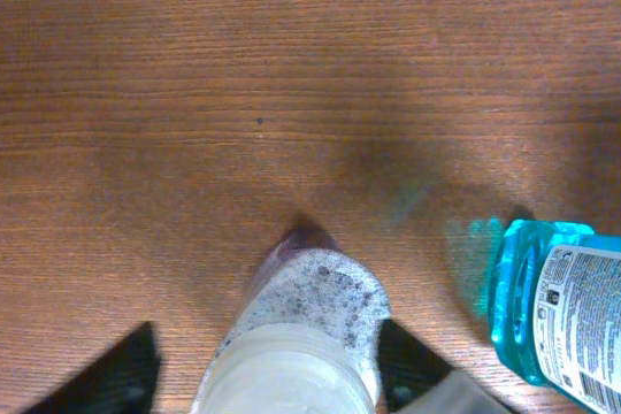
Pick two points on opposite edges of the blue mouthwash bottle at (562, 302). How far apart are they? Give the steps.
Physical size ≈ 7.1 cm
Endpoints: (562, 222), (562, 392)
Apparent size = 392 - 222 = 170 px
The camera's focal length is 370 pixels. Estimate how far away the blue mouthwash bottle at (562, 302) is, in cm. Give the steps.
Depth = focal length * physical size / apparent size = 370 * 7.1 / 170 = 15.5 cm
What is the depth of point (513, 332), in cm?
17.2
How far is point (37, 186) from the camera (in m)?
0.220
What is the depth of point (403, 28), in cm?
20.3
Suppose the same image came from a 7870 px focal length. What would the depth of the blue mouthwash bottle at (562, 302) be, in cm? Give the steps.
Depth = focal length * physical size / apparent size = 7870 * 7.1 / 170 = 328.7 cm
